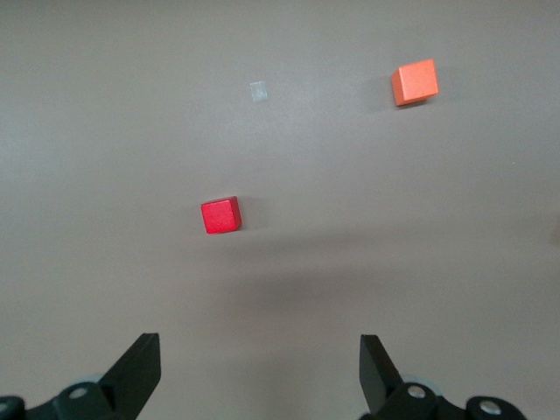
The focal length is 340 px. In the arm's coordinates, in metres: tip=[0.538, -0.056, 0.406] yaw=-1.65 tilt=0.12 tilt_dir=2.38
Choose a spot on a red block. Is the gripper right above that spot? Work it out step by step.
Red block: at (220, 213)
Going straight down, the gripper lands at: (295, 206)
Error right in the picture ≈ -0.115 m
Error up in the picture ≈ -0.004 m
Picture right, in the arm's axes = (cos(yaw), sin(yaw)) = (cos(-1.65), sin(-1.65)) = (-0.079, -0.997)
Picture up, in the arm's axes = (-sin(yaw), cos(yaw)) = (0.997, -0.079)
Move = error right * picture right + error up * picture up = -0.115 * (-0.079, -0.997) + (-0.004) * (0.997, -0.079) = (0.005, 0.115) m
Goal = tip + move = (0.538, -0.056) + (0.005, 0.115) = (0.543, 0.059) m
Distance to move = sqrt(0.005^2 + 0.115^2) = 0.115 m
Lined up (within 0.02 m)? 0.115 >= 0.02, so no
